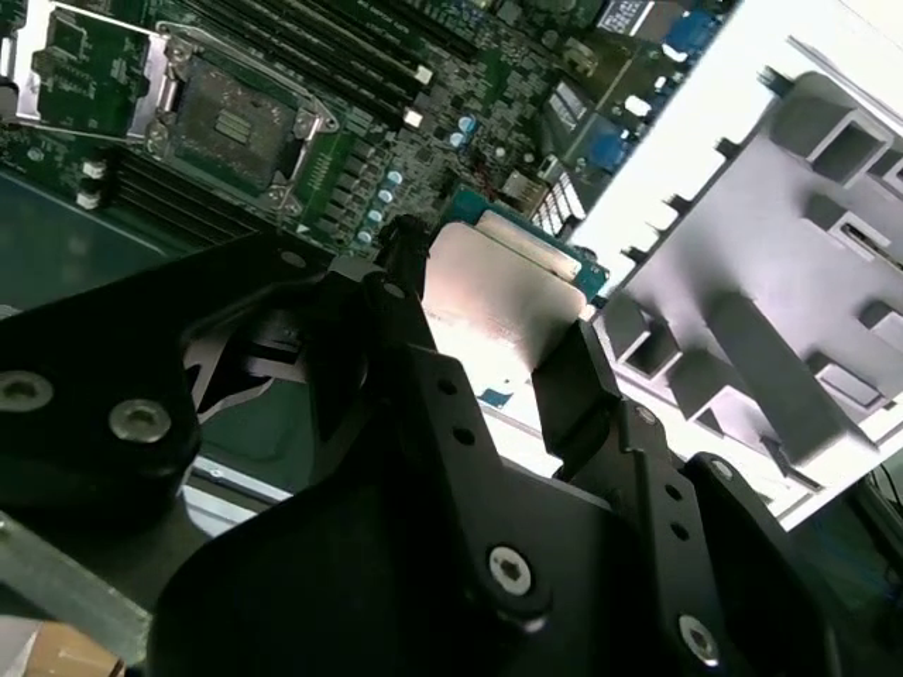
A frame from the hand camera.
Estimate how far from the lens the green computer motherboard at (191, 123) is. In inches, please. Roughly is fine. 12 inches.
